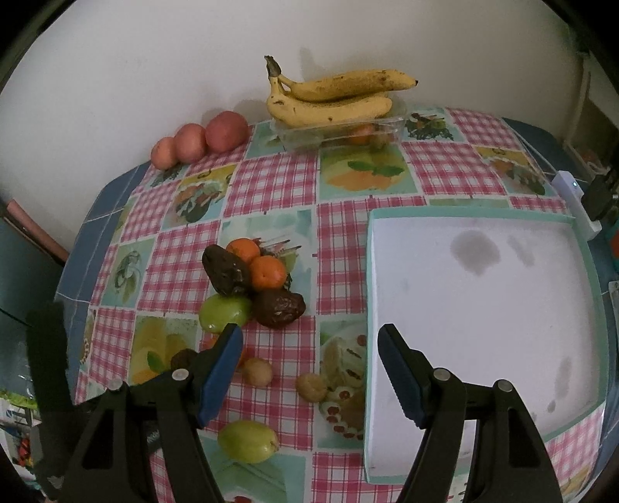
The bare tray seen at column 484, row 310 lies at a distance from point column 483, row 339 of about 2.7 centimeters.
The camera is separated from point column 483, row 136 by 27.1 centimeters.
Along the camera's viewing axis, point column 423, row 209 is 19.8 centimeters out.
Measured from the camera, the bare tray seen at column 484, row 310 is 16.9 centimeters away.
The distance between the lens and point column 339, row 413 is 16.5 centimeters.
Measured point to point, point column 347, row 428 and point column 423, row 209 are 20.4 centimeters apart.
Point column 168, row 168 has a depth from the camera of 39.4 centimeters.
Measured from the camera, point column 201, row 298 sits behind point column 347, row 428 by 8.5 centimeters.
